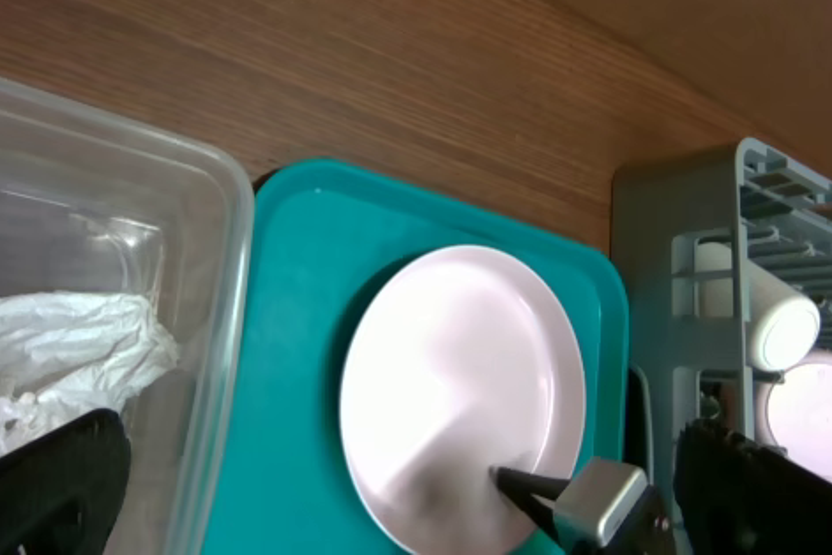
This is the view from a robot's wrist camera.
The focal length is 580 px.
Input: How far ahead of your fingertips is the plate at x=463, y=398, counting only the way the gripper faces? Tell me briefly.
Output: Around 21.3cm forward.
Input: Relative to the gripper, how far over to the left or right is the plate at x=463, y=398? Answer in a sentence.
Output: It comes to 3.8cm to the right.
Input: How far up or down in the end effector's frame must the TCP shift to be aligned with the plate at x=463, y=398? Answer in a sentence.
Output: It's 18.0cm down in the gripper's frame.
